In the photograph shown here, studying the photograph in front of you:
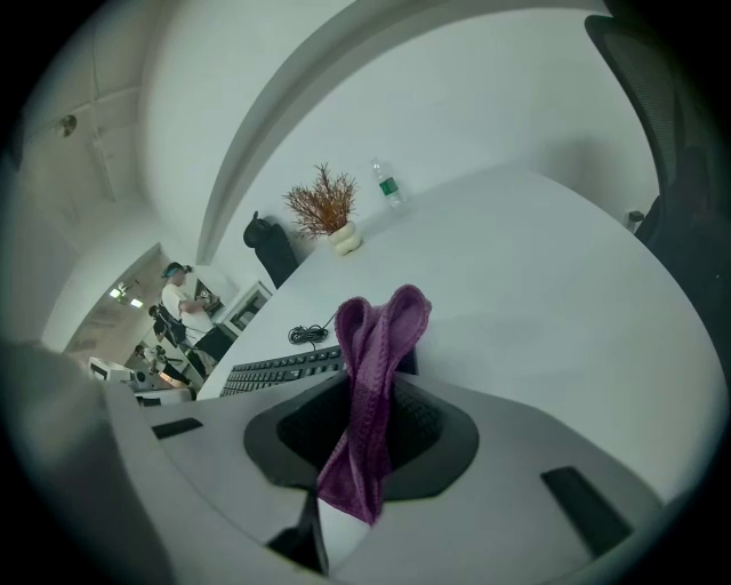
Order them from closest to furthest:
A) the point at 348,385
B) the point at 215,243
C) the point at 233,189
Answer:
the point at 348,385, the point at 233,189, the point at 215,243

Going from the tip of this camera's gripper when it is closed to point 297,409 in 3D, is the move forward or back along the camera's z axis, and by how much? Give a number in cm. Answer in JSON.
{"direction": "back", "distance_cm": 4.9}

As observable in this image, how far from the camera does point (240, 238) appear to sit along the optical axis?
1252 mm

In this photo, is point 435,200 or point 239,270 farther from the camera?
point 239,270

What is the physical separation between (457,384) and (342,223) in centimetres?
49.0

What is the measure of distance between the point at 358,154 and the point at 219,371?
3.102ft

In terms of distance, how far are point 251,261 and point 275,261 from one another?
555 mm

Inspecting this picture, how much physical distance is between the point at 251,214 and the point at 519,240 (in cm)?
139.8

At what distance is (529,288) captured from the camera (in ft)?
0.450

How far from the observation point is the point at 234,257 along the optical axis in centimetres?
148.9

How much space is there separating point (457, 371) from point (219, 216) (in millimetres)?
1834

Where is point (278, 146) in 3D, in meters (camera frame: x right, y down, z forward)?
(-0.452, -0.707, 0.674)

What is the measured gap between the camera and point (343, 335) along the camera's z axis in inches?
4.21

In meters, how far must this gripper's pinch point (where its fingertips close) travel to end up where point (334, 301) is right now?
0.250

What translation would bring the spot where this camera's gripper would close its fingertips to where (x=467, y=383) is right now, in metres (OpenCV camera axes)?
(0.086, 0.023, 0.009)

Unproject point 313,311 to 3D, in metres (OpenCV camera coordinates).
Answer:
(-0.117, 0.053, 0.362)

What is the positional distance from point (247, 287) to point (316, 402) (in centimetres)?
198.3

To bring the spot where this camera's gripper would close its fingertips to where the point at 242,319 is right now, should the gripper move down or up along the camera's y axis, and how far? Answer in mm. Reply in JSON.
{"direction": "down", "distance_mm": 248}

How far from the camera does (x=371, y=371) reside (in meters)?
0.090

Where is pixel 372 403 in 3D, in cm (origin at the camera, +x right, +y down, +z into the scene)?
(0.3, 6.3, 8.3)

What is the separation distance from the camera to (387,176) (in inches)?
25.36

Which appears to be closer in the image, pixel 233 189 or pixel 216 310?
pixel 233 189

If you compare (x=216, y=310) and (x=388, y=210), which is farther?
(x=216, y=310)

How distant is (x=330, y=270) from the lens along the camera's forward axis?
51.5cm

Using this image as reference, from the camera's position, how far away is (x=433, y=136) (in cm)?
49.0

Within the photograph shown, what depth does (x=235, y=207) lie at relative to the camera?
1.043 meters

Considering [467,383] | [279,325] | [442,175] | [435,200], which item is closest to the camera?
[467,383]
